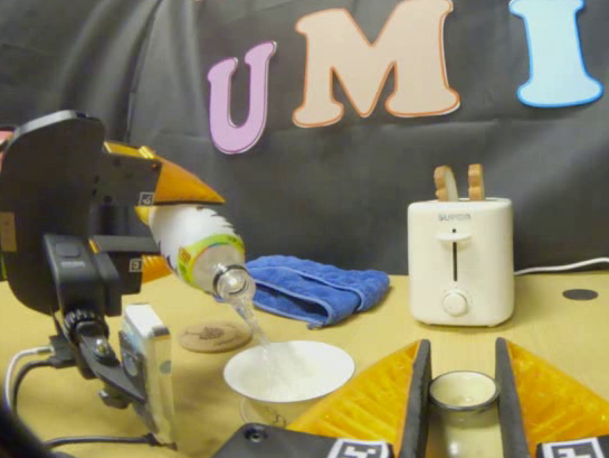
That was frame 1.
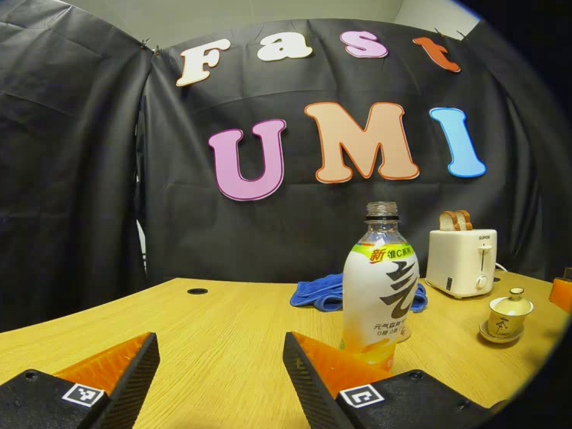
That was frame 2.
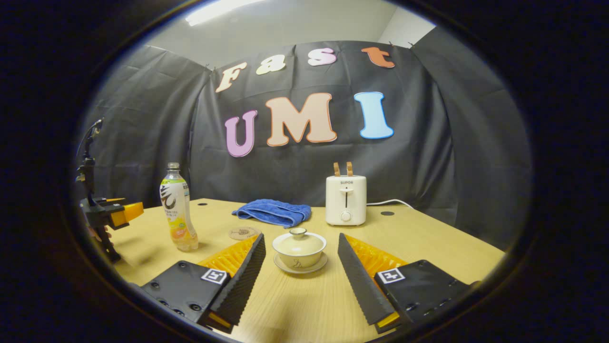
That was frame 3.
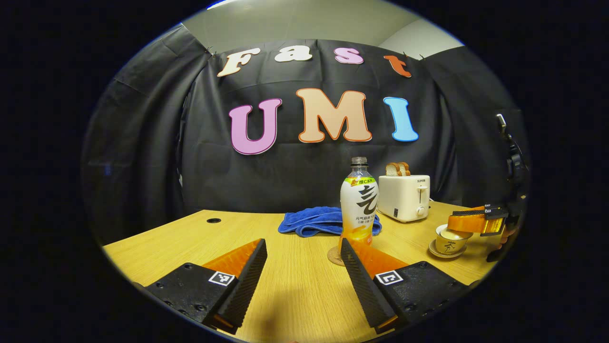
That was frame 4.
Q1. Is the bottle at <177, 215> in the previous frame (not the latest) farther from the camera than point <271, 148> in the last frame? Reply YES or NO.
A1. NO.

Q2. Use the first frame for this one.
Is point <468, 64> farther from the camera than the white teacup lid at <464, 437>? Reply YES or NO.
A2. YES.

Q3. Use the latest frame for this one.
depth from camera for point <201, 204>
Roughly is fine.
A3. 65cm.

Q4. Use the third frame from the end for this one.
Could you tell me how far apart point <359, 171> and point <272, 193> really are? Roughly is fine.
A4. 34cm.

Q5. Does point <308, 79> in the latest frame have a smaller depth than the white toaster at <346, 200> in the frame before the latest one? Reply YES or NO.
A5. NO.

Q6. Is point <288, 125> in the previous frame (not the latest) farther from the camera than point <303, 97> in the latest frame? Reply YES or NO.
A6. YES.

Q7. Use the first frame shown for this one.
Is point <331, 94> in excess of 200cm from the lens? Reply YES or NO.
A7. NO.

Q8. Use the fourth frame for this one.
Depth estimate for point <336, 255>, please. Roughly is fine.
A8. 26cm.

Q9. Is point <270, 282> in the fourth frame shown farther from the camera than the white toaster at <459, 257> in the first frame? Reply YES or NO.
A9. NO.

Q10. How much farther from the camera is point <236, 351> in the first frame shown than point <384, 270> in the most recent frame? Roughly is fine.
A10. 34cm.

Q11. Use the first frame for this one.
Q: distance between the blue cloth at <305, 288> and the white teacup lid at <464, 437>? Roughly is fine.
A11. 47cm.

